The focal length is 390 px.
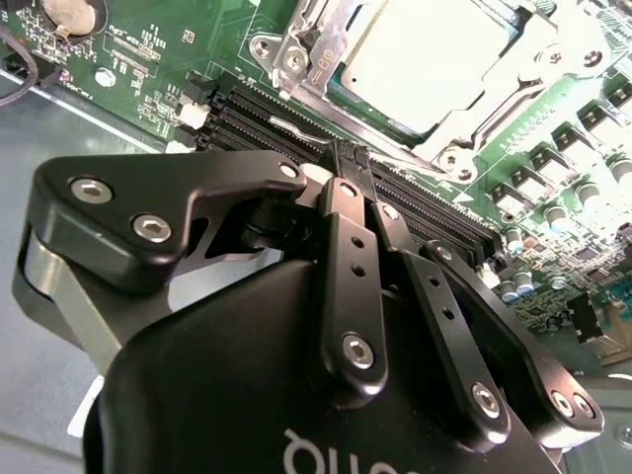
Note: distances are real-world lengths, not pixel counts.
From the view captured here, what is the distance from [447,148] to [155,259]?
0.395 ft

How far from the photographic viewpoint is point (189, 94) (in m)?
0.14

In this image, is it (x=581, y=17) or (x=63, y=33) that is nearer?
(x=581, y=17)

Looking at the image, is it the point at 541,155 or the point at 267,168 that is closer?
the point at 267,168

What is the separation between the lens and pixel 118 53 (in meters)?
0.15

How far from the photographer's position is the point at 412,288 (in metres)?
0.10

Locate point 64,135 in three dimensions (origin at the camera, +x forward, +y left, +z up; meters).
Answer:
(0.159, 0.102, 0.041)

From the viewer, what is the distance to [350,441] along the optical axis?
2.42 inches

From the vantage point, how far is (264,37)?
138 mm

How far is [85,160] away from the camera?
7.8cm

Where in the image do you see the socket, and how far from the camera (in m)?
(474, 122), 0.142 m

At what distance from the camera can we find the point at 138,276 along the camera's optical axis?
71mm

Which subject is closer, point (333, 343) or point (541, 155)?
point (333, 343)

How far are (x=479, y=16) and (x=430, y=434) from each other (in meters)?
0.12

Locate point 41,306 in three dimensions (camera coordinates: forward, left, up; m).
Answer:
(0.081, 0.057, -0.015)

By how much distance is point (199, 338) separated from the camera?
6.4 cm

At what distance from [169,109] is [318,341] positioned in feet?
0.45

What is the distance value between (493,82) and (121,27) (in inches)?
5.34
